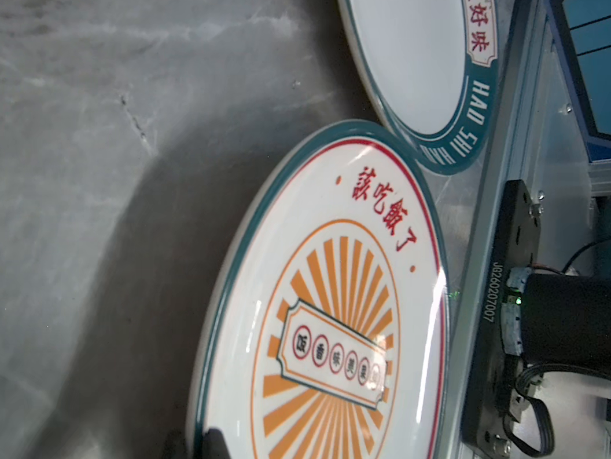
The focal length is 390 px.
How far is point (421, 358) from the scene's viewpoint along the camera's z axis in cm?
21.3

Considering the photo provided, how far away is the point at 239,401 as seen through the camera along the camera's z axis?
0.388 ft

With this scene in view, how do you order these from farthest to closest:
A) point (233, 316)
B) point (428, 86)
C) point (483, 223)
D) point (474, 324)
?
point (483, 223)
point (474, 324)
point (428, 86)
point (233, 316)

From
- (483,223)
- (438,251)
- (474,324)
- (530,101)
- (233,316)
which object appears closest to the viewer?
(233,316)

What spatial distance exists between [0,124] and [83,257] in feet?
0.120

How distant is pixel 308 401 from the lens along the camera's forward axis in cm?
14.9

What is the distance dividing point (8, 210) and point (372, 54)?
0.576 ft

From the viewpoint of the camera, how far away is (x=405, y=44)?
232 mm

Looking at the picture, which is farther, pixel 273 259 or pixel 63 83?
pixel 273 259

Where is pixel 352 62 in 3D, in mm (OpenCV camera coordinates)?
(20, -74, 200)

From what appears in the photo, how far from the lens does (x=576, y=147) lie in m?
0.588

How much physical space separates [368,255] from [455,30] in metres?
0.170

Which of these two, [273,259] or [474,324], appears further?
[474,324]

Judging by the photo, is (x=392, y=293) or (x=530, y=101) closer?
(x=392, y=293)

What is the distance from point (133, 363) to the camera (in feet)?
0.340

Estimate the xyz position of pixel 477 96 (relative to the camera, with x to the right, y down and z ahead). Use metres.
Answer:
(0.100, -0.077, 0.282)

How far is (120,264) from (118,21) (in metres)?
0.065

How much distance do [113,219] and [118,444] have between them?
0.060m

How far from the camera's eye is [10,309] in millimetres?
78

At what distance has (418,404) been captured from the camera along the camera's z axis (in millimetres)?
210

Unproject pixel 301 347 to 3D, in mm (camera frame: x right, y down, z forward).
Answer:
(-3, 40, 146)

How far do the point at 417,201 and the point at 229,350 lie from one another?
117 mm

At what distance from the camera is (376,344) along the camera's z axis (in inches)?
7.41
